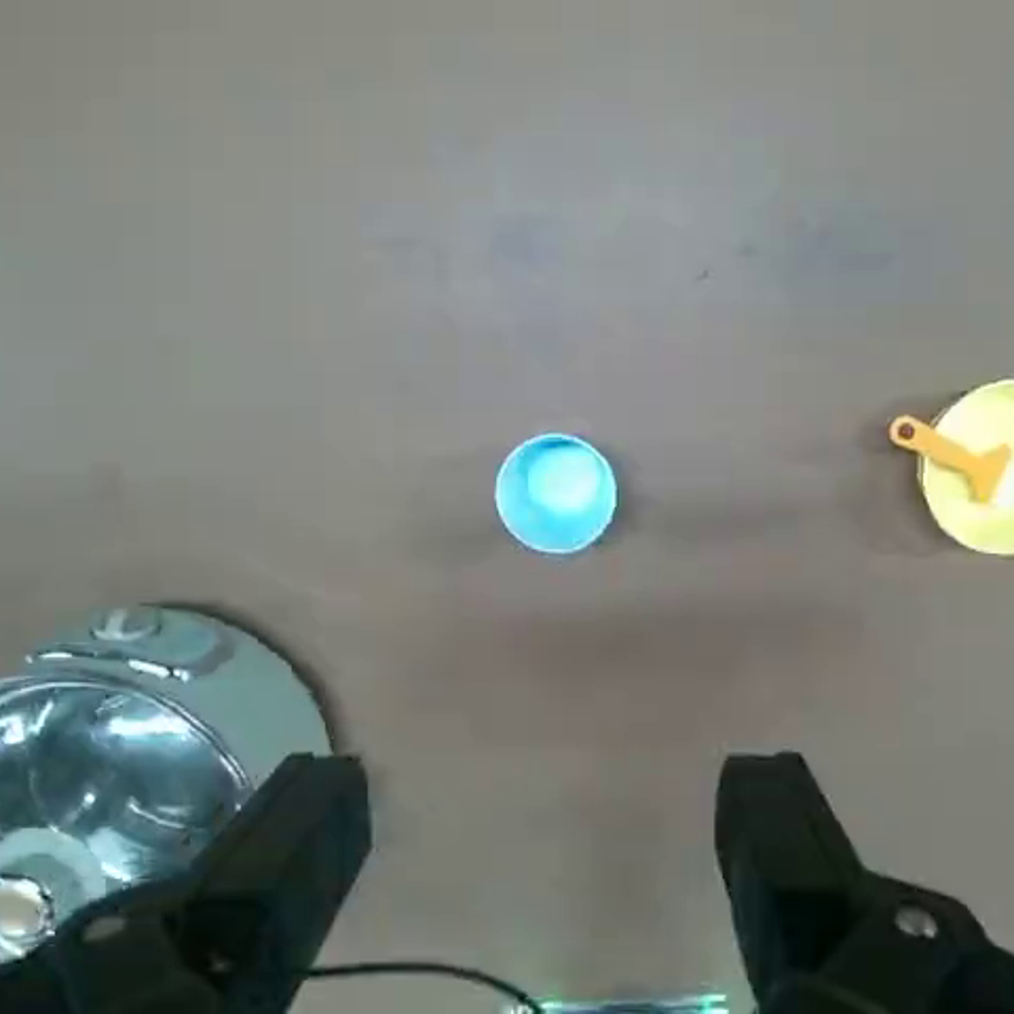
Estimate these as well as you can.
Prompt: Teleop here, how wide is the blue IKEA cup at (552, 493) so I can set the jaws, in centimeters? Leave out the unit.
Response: 8.2

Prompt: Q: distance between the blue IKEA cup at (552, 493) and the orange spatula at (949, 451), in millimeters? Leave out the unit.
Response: 277

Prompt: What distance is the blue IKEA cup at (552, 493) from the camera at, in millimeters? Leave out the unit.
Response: 591

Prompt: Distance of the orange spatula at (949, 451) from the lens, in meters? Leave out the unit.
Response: 0.556

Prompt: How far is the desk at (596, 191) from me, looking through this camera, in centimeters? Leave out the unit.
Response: 56.1

